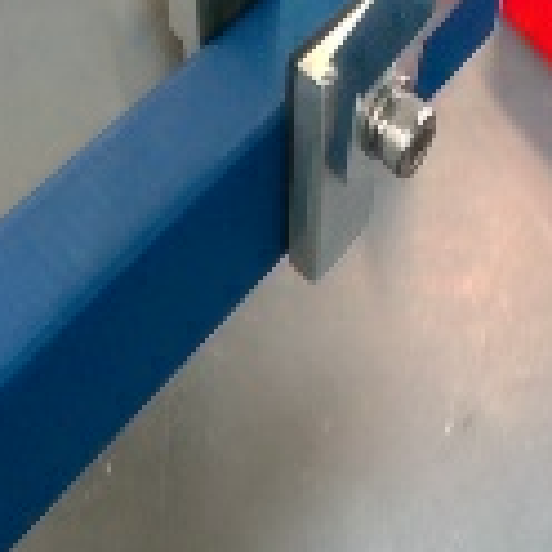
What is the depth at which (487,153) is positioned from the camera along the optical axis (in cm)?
32.4

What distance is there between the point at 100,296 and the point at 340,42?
0.050 meters

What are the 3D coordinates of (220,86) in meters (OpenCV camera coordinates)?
(-0.010, -0.026, 0.130)

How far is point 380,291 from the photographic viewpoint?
28.1cm

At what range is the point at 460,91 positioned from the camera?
34.6 centimetres

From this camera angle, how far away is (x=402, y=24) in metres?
0.116

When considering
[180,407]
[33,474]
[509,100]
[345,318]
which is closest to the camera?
[33,474]

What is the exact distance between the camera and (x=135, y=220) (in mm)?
114

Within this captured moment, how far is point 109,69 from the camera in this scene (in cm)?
34.4

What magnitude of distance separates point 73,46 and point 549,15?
23.8 centimetres

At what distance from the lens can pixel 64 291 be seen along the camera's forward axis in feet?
0.352

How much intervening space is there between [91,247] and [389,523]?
15.2 cm

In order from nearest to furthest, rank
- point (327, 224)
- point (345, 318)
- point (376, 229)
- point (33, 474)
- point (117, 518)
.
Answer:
1. point (33, 474)
2. point (327, 224)
3. point (117, 518)
4. point (345, 318)
5. point (376, 229)

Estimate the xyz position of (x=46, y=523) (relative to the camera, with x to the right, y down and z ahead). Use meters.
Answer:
(-0.076, 0.062, 0.224)

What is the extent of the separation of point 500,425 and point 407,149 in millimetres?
159

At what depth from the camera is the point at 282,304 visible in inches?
10.83

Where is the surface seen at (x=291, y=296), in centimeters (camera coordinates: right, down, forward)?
(0.6, 0.6, 27.7)

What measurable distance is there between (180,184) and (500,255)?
20.7 centimetres

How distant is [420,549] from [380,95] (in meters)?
0.144

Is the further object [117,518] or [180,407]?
[180,407]

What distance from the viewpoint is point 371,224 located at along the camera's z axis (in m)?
0.299

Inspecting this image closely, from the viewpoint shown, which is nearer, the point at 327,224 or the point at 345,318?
the point at 327,224

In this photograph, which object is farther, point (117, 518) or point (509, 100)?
point (509, 100)
